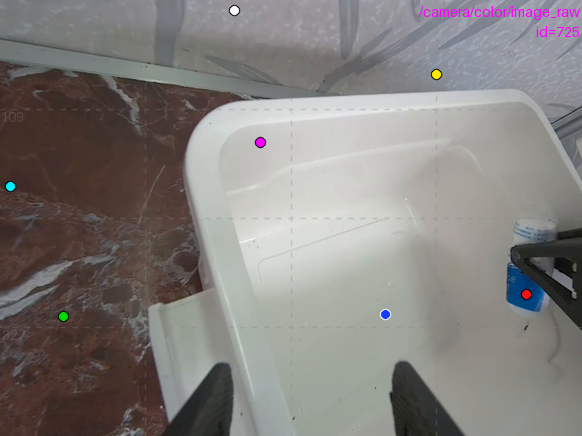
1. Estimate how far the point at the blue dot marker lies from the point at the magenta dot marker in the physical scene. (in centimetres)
roughly 24.4 cm
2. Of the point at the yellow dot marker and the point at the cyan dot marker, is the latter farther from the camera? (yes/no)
no
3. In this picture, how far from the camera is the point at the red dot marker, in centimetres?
roughly 28.1 cm
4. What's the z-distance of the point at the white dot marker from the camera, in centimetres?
roughly 31.5 cm
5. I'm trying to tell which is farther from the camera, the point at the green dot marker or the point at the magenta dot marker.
the point at the green dot marker
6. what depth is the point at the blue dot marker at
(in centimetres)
roughly 34.8 cm
